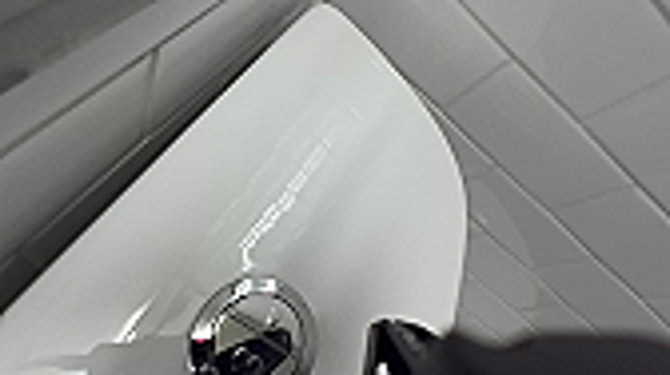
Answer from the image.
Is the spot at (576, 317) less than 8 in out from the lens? Nope.
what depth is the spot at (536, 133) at 323 mm.
